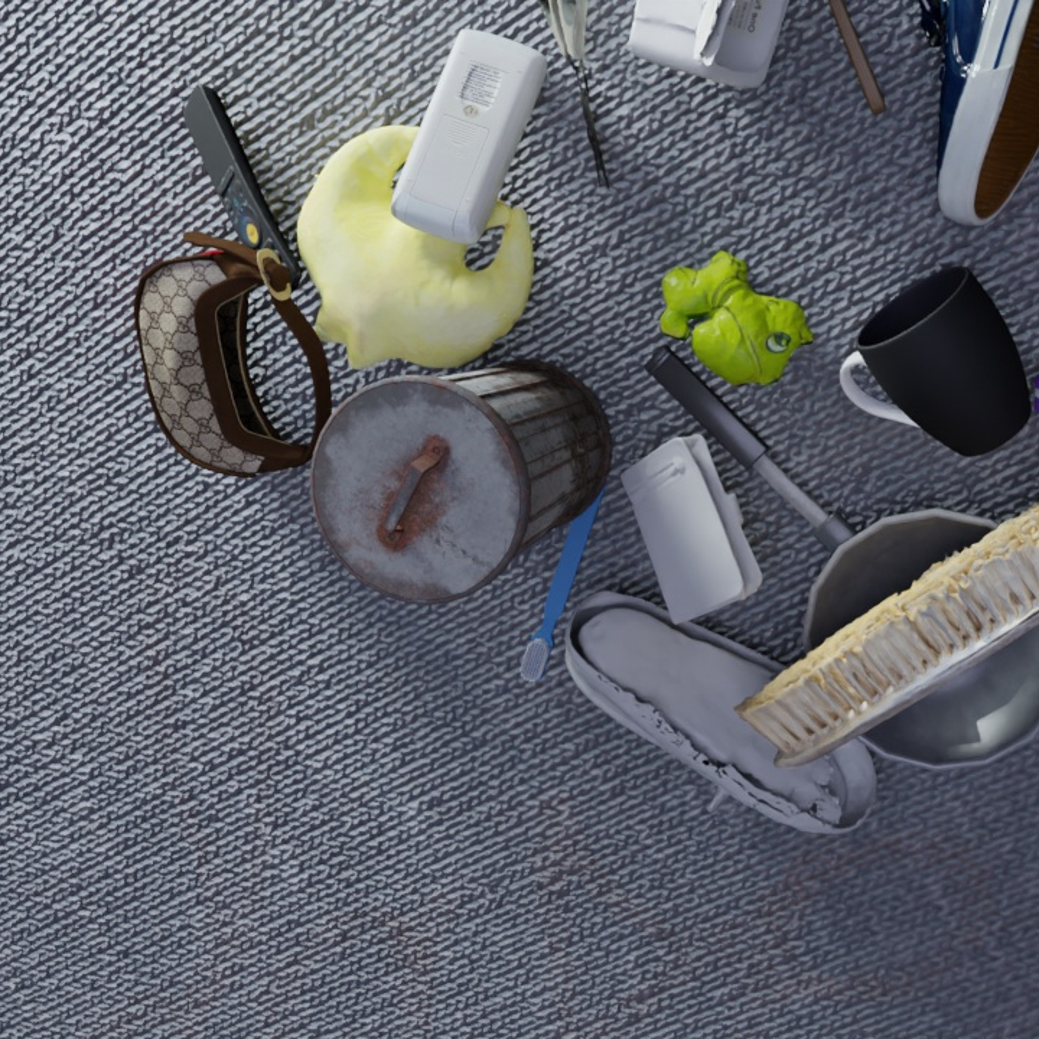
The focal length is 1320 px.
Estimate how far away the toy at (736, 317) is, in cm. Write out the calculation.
Opposite edges: (669, 271), (787, 364)
Actual size across the line of sight: about 9.9 cm
Size in the image = sqrt((787 - 669)^2 + (364 - 271)^2) = 150 px
Distance from the camera = focal length * actual size / size in the image = 1320 * 9.9 / 150 = 87.1 cm
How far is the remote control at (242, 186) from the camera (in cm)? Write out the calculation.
Opposite edges: (199, 86), (295, 287)
Actual size across the line of sight: about 15.0 cm
Size in the image = sqrt((295 - 199)^2 + (287 - 86)^2) = 223 px
Distance from the camera = focal length * actual size / size in the image = 1320 * 15.0 / 223 = 88.8 cm
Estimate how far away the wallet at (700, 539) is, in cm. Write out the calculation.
Opposite edges: (662, 443), (720, 608)
Actual size across the line of sight: about 11.8 cm
Size in the image = sqrt((720 - 662)^2 + (608 - 443)^2) = 175 px
Distance from the camera = focal length * actual size / size in the image = 1320 * 11.8 / 175 = 89.0 cm
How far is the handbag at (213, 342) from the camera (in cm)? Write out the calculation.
Opposite edges: (230, 239), (230, 475)
Actual size across the line of sight: about 16.1 cm
Size in the image = 475 - 239 = 236 px
Distance from the camera = focal length * actual size / size in the image = 1320 * 16.1 / 236 = 90.1 cm
